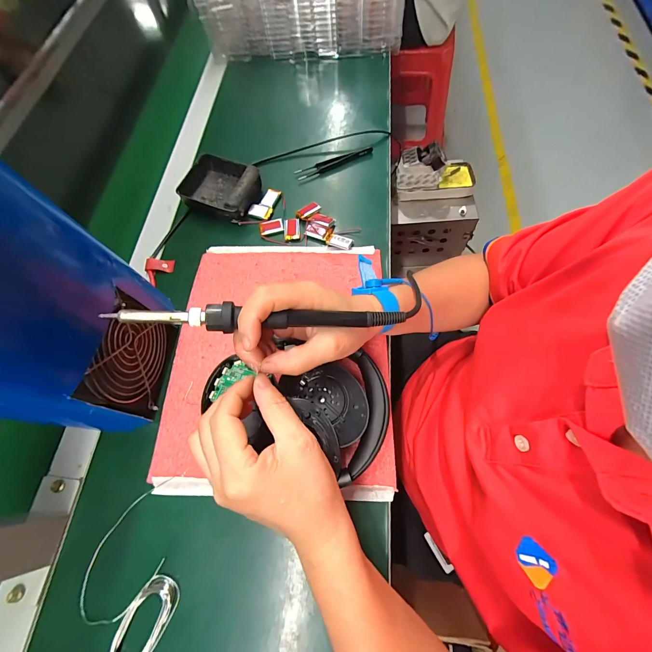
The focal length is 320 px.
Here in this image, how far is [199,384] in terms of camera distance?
1.113 ft

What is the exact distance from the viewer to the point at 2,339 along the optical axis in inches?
7.96

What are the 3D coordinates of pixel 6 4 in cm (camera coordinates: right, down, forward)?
(-103.5, -104.4, 104.1)

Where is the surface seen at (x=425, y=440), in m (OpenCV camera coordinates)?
(0.126, 0.145, 0.408)

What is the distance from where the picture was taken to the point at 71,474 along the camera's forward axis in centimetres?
31.9

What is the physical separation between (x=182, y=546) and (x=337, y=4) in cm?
77.8

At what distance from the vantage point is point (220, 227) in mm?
435

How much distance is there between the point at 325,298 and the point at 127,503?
294 millimetres

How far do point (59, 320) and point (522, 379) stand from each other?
351mm

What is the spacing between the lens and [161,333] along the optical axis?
34.9 cm

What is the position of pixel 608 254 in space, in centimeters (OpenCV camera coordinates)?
(19.2, -4.8, 21.7)

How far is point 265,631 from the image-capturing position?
261mm

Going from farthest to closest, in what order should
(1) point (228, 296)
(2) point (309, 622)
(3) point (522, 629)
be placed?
(1) point (228, 296) → (2) point (309, 622) → (3) point (522, 629)

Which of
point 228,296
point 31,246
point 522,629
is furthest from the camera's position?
point 228,296

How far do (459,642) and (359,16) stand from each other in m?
1.094

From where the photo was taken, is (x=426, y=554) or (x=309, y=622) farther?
(x=426, y=554)

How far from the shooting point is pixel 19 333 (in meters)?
0.209

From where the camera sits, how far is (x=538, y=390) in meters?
0.240

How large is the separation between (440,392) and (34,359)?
1.331 feet

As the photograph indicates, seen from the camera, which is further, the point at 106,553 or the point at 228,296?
the point at 228,296

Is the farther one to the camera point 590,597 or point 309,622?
point 309,622

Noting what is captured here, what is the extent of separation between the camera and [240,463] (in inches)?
7.56

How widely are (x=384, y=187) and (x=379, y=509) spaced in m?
0.398
